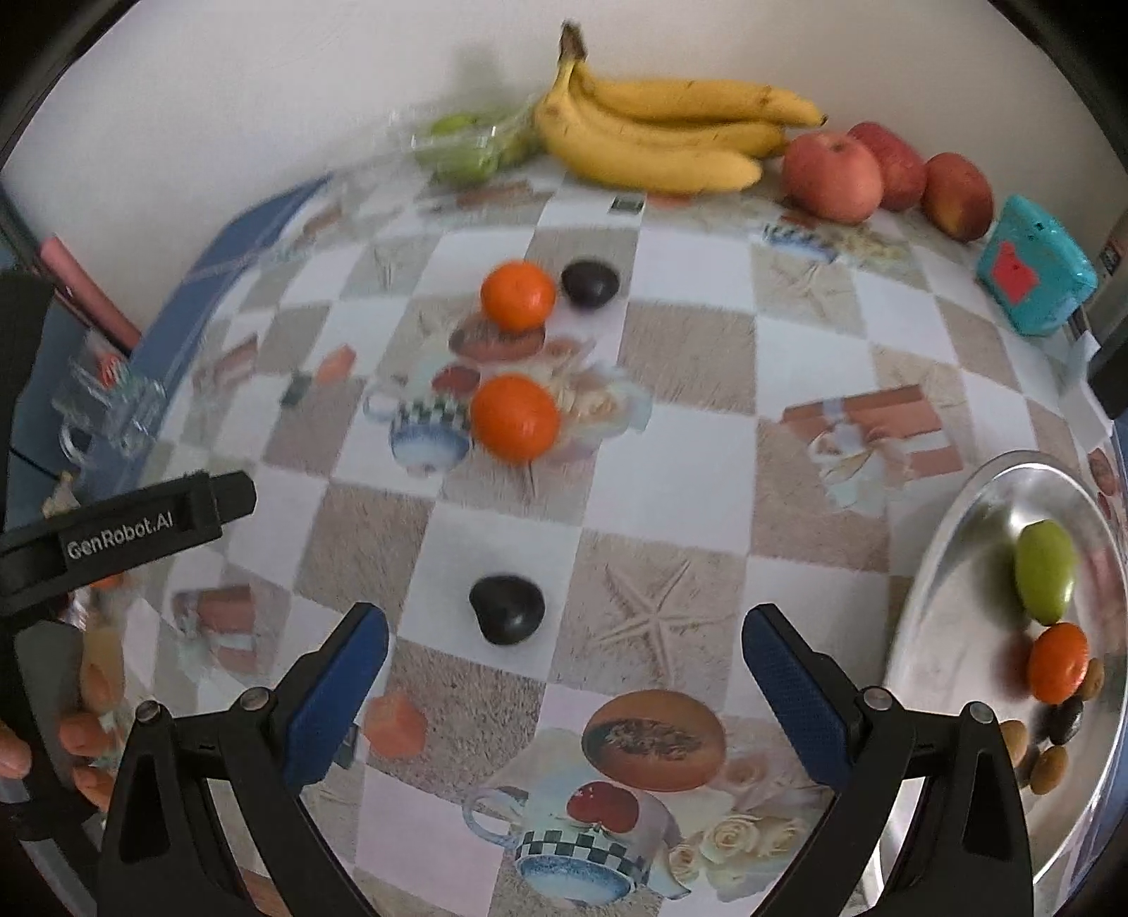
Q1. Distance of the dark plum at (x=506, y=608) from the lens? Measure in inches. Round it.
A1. Approx. 6 in.

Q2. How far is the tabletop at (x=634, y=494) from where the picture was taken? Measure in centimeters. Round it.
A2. Approx. 17 cm.

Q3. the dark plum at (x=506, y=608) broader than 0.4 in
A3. Yes.

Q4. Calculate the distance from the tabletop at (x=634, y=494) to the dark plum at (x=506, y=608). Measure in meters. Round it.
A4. Approx. 0.07 m.

